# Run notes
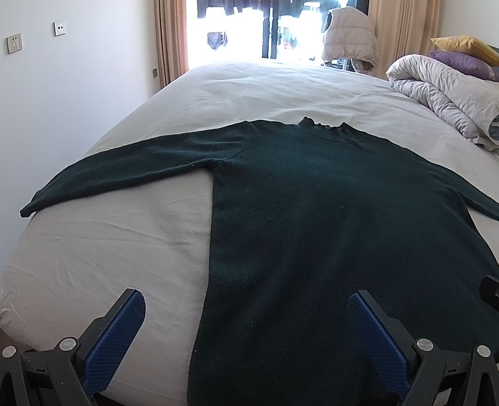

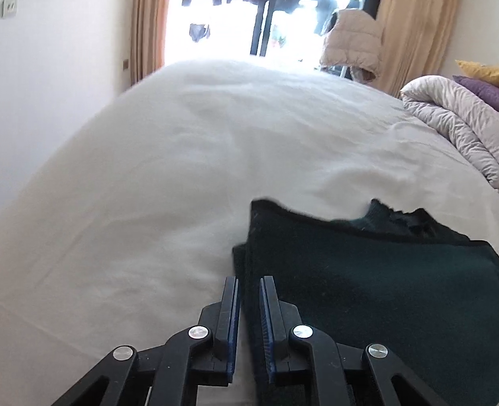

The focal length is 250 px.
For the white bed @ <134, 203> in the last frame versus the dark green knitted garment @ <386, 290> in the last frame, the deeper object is the white bed.
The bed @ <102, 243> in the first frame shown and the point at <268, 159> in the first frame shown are 12.1in apart.
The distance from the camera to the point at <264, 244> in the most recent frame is 7.9in.
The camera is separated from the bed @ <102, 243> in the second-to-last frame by 11.2in.
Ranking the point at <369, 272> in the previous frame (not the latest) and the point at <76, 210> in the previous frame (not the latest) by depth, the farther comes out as the point at <76, 210> in the previous frame (not the latest).
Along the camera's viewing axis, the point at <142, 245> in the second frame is 7.9in out.
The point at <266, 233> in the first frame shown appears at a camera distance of 11.6in.
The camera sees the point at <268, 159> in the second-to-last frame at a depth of 17.4in.
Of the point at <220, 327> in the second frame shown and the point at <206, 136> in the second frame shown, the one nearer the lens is the point at <220, 327> in the second frame shown.
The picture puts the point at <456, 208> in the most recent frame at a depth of 15.0in.
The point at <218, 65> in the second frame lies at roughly 32.4in from the camera.
